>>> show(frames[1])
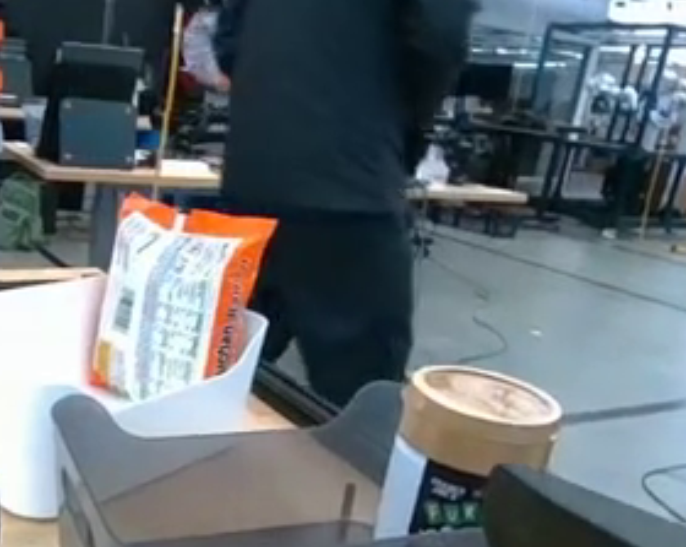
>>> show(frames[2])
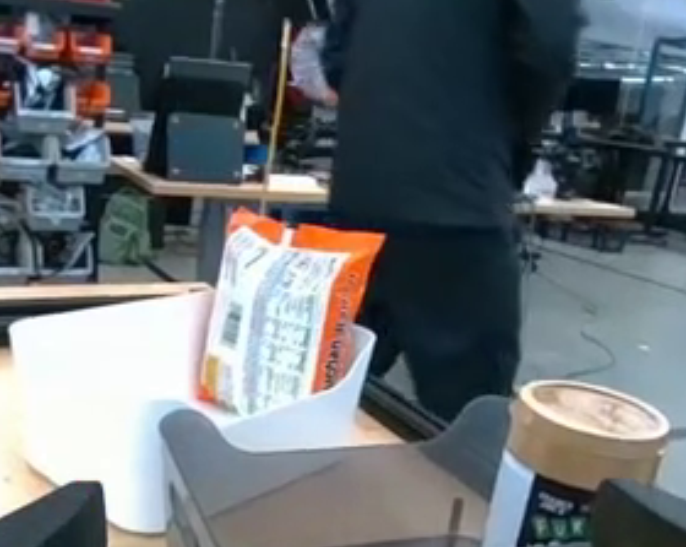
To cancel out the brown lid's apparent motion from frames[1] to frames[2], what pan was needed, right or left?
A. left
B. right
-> B. right
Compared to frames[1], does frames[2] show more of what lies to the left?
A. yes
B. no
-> A. yes
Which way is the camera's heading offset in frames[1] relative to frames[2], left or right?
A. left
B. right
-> B. right
